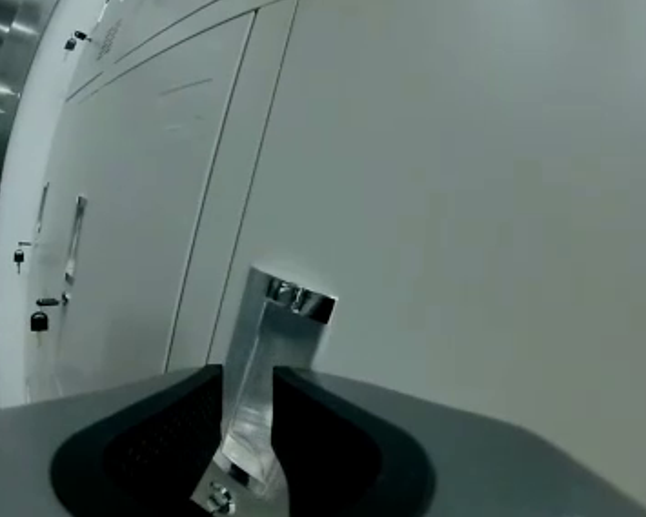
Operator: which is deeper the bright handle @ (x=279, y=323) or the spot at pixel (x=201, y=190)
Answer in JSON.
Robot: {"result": "spot at pixel (x=201, y=190)"}
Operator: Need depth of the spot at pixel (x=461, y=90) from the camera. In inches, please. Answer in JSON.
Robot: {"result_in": 3}
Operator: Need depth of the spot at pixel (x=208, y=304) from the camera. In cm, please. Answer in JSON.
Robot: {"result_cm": 13}
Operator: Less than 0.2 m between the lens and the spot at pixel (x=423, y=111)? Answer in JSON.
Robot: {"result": true}
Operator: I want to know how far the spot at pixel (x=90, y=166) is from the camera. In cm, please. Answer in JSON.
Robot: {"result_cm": 23}
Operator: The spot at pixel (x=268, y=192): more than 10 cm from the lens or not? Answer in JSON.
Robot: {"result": true}
